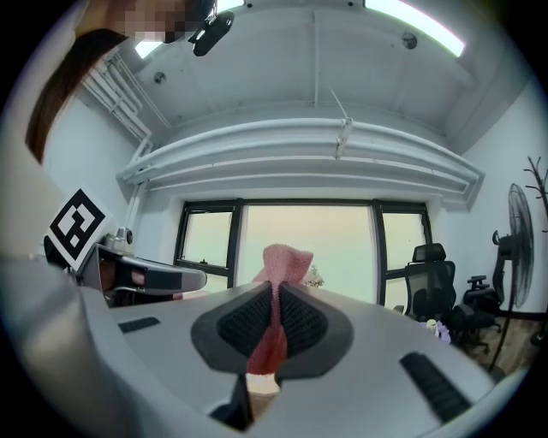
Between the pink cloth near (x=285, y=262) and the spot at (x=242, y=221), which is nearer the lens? pink cloth near (x=285, y=262)
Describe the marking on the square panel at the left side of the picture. black and white fiducial marker pattern
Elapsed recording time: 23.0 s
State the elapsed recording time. 23.0 s
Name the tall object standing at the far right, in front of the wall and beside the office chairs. a standing fan
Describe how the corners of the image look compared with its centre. black, with dark vignetting
